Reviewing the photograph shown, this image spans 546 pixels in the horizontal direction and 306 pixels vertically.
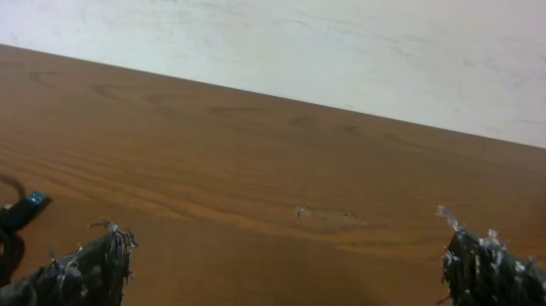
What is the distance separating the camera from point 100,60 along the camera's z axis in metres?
0.618

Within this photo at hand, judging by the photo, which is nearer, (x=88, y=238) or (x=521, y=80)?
(x=88, y=238)

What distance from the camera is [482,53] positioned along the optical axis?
1.767 feet

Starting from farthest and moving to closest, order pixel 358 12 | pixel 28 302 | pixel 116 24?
pixel 116 24 → pixel 358 12 → pixel 28 302

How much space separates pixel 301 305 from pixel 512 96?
562 millimetres

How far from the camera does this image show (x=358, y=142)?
51.9 centimetres

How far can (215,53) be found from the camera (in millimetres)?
587

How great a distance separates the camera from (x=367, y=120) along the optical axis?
0.596m

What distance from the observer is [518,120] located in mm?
592

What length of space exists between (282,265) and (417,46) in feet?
1.474

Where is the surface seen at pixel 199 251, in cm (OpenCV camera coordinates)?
(-6.7, 8.9, 29.6)

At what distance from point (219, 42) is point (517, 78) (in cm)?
53.3

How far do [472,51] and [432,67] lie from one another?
6.7cm

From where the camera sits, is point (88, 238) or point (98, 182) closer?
point (88, 238)

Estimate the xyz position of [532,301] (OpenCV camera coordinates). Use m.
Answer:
(0.051, 0.029, 0.063)

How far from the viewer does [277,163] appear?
0.432 meters

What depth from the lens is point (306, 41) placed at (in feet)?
1.833

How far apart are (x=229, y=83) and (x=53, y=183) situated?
35.5 centimetres

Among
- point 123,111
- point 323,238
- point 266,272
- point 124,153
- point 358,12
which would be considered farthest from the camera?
point 358,12

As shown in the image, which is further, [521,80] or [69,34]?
[69,34]

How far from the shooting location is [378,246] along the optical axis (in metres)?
0.335

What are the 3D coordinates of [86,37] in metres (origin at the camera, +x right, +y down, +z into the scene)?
(-0.346, -0.216, 0.596)

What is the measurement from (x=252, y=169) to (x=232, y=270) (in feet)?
0.499
